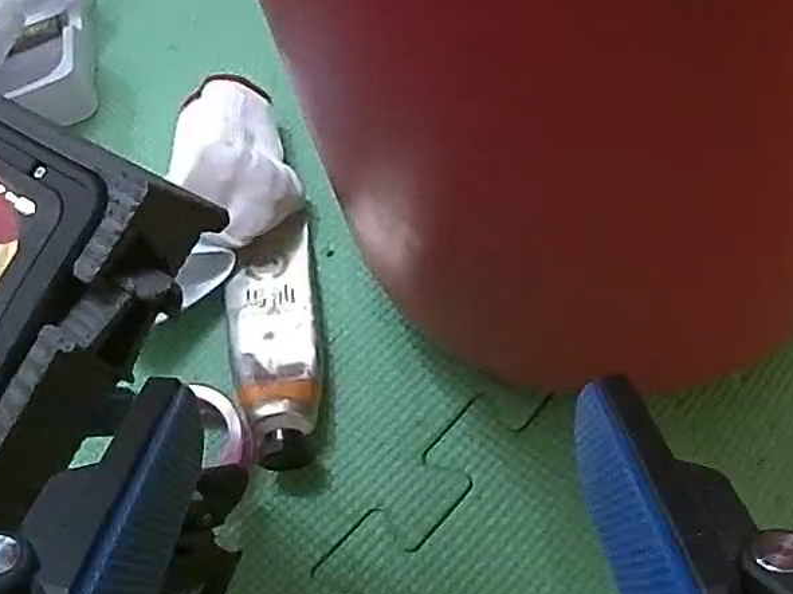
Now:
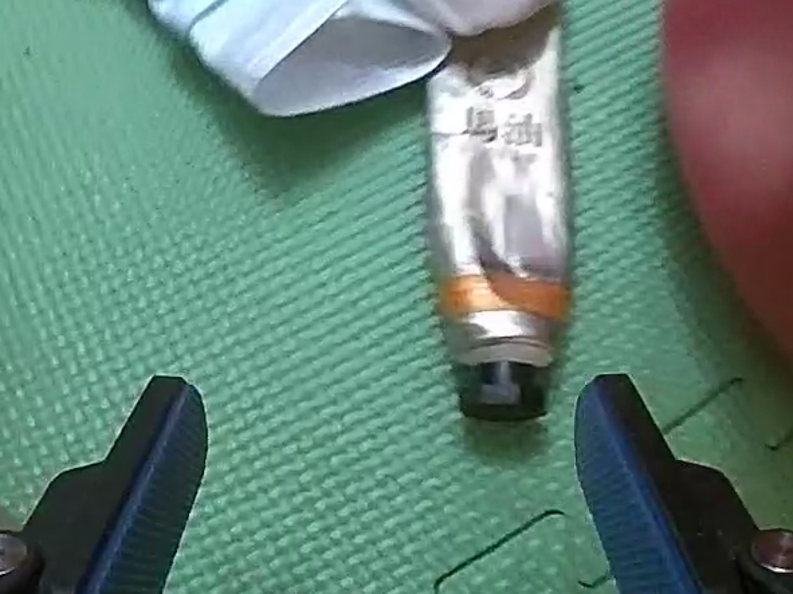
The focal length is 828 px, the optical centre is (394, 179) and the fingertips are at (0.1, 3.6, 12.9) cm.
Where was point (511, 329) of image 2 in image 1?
[279, 409]
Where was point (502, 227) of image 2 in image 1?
[268, 352]
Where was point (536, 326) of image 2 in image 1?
[294, 405]
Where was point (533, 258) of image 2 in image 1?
[287, 365]
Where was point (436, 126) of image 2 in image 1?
[230, 306]
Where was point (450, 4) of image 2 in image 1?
[227, 230]
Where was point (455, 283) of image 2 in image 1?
[245, 389]
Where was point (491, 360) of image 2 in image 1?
[270, 429]
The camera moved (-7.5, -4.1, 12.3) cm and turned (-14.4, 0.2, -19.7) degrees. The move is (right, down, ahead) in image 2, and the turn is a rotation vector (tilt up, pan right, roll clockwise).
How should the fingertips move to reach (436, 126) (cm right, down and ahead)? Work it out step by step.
In image 1: (230, 306)
Lens distortion: small
Corrected for the turn = (230, 306) rotated by (14.4, -0.2, 19.7) degrees = (229, 37)
Shift in x = 229 - 436 = -207 px
Pixels from centre = 229 - 394 = -165 px
Depth = (focal length * move right - pixels from centre * move ahead) / shift = (828 * (-7.5) - (-165) * 12.3) / (-207) = (-6210 - (-2029.5)) / (-207) = -4180.5 / (-207) = 20.2 cm
Right of the camera = (x - centre x) * depth / focal length = (436 - 394) * 20.2 / 828 = 1.0 cm
Down from the camera = (y - centre y) * depth / focal length = (126 - 179) * 20.2 / 828 = -1.3 cm
From the fingertips = (right, down, depth) - fingertips = (1.0, -1.3, 20.2) - (0.1, 3.6, 12.9) = (0.9, -4.9, 7.3) cm
Would closing now pinch that exact spot? no
